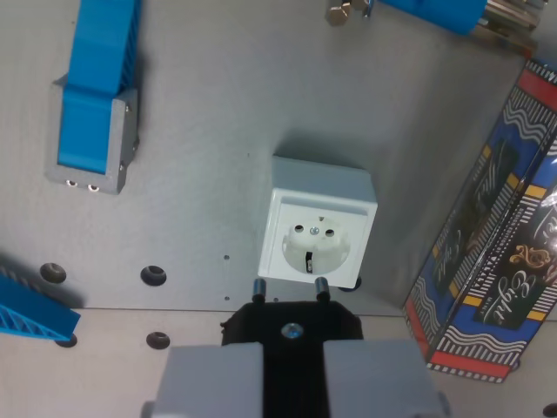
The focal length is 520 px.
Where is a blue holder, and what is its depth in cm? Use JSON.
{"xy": [30, 313], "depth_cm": 35.7}
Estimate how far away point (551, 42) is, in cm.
30.1
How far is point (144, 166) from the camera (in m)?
0.334
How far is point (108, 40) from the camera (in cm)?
27.4
